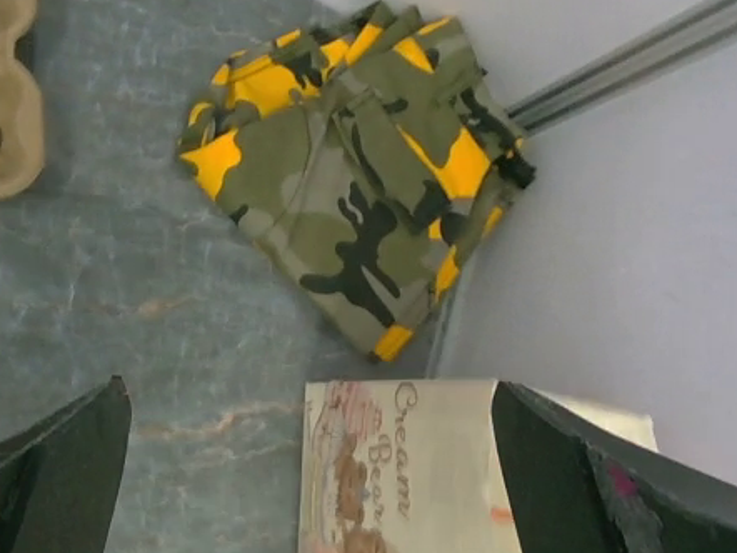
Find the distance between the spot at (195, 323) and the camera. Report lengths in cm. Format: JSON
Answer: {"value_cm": 53.4}
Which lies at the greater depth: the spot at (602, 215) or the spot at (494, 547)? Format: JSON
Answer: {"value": "spot at (602, 215)"}
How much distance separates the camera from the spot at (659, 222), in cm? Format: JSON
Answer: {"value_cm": 52.2}
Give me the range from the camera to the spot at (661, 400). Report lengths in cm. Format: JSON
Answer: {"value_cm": 45.8}
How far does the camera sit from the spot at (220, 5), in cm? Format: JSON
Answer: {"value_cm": 58.5}
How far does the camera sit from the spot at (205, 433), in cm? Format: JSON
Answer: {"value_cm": 52.5}
